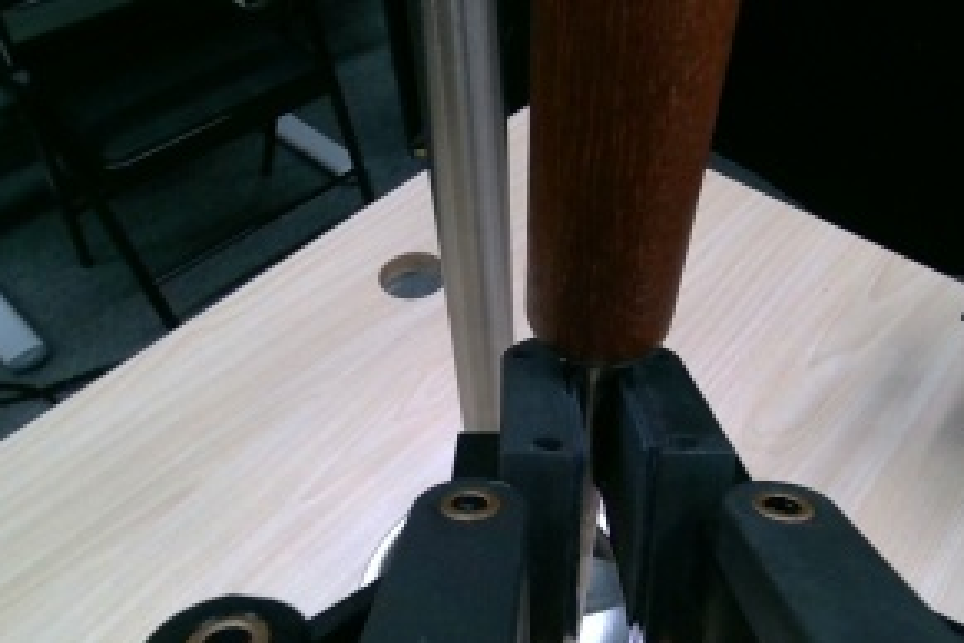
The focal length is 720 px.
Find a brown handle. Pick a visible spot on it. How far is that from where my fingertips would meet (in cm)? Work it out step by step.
Where the fingertips would meet: at (600, 410), depth ≈ 11.2 cm
Brown handle: at (627, 54), depth ≈ 7.1 cm
Ahead = object depth - fingertip depth = 7.1 - 11.2 = -4.1 cm
Right of the fingertips ≈ -0.1 cm
Down from the fingertips ≈ -3.6 cm
Distance = √(ahead² + right² + down²) = √((-4.1)² + (-0.1)² + (-3.6)²) = 5.5 cm
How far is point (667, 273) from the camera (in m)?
0.091
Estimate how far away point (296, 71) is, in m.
1.115
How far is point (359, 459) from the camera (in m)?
0.420
